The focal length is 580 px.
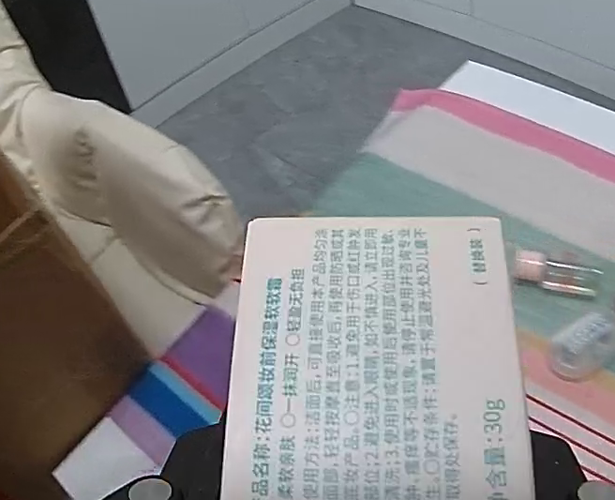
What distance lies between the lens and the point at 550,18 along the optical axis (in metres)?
1.144

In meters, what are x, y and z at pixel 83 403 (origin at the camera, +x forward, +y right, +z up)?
(0.362, -0.153, -0.104)

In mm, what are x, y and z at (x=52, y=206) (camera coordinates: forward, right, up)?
(582, -277, 45)

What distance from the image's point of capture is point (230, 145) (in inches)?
50.35

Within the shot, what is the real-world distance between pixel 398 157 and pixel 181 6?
0.977m

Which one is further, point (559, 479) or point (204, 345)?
point (204, 345)

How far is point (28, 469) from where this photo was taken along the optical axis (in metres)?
0.343

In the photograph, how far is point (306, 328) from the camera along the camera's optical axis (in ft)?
0.265

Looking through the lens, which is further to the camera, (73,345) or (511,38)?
(511,38)

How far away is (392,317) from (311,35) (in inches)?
61.96

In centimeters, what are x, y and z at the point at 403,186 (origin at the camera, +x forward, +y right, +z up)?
(46.4, 7.8, 5.2)

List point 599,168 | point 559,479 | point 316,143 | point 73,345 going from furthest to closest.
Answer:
point 316,143, point 599,168, point 73,345, point 559,479

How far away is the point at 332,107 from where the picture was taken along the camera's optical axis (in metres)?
1.304

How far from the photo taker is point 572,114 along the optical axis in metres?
0.487

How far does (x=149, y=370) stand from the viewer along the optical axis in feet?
1.291

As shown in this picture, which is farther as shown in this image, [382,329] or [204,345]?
[204,345]

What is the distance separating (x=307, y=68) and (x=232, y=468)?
1440 mm

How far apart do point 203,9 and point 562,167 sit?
1093mm

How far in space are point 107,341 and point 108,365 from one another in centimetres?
2.1

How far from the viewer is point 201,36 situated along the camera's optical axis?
132.6cm

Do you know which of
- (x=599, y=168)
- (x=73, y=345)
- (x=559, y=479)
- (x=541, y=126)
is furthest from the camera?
(x=541, y=126)

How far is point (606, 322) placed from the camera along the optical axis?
336 mm

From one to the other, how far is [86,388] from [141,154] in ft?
0.624
